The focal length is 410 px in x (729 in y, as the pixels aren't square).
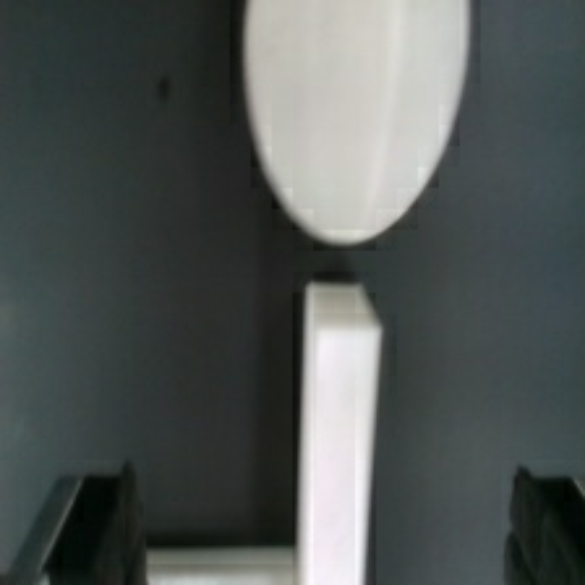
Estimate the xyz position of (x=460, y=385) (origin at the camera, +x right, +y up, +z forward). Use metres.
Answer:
(0.068, -0.023, 0.171)

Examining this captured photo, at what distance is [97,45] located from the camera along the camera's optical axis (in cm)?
14.2

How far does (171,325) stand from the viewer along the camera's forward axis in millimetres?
158

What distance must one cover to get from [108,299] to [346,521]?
0.322ft

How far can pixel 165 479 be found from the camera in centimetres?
16.8

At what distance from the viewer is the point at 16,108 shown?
143 millimetres

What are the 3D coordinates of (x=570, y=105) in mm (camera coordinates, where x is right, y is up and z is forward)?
(104, 39, 157)

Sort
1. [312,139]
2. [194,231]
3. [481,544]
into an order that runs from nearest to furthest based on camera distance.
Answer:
[312,139]
[194,231]
[481,544]

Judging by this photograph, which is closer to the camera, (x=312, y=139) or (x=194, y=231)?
(x=312, y=139)

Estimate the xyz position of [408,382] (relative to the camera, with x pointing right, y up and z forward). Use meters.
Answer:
(0.046, -0.022, 0.169)

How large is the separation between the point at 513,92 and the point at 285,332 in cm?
9.9

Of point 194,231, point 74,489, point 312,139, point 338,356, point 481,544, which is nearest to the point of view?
point 74,489

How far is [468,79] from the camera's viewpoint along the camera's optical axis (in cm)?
15.2

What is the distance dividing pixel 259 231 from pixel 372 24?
72mm

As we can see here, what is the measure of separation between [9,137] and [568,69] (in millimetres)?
203

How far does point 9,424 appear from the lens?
16.0cm

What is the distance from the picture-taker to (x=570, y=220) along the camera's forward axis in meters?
0.164

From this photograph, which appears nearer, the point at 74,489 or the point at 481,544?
the point at 74,489

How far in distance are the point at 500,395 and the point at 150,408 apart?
0.469 feet

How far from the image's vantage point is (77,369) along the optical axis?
0.520 ft

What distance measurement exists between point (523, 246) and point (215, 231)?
0.121m

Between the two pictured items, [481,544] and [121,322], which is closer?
[121,322]

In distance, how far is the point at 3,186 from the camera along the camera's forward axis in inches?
5.77
